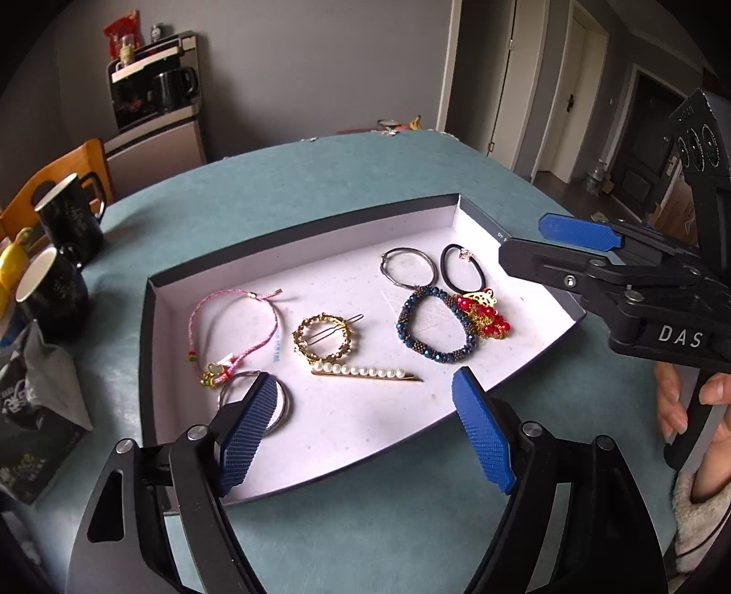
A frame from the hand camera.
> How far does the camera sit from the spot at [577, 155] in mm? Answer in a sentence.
I'd estimate 2156 mm.
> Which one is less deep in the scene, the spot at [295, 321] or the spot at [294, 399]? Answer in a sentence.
That would be the spot at [294, 399].
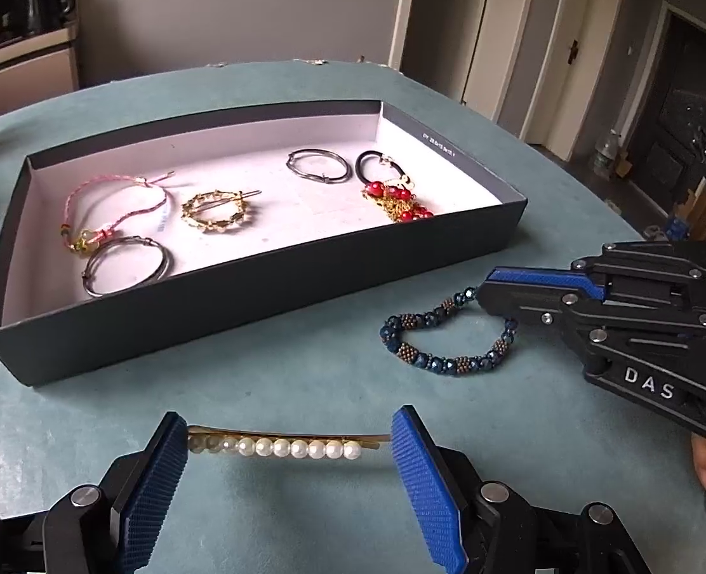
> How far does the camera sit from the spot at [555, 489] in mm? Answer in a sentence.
I'd estimate 141 mm.
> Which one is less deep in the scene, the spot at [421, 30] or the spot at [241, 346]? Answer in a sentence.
That would be the spot at [241, 346].
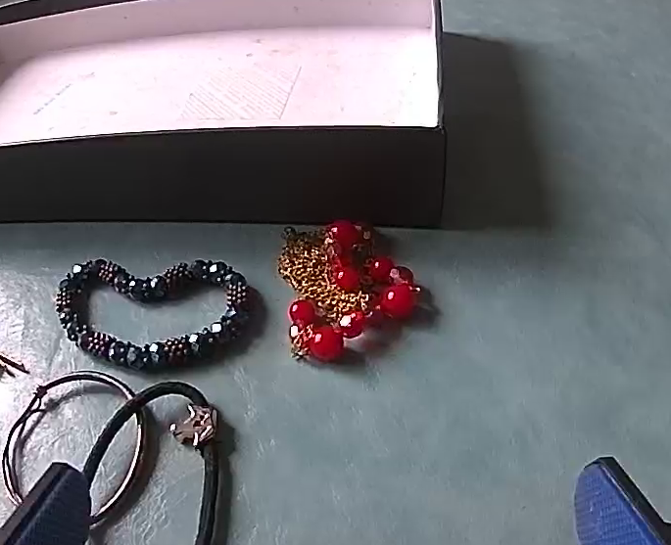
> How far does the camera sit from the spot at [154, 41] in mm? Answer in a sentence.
I'd estimate 331 mm.
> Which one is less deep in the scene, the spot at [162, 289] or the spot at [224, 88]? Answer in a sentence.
That would be the spot at [162, 289].
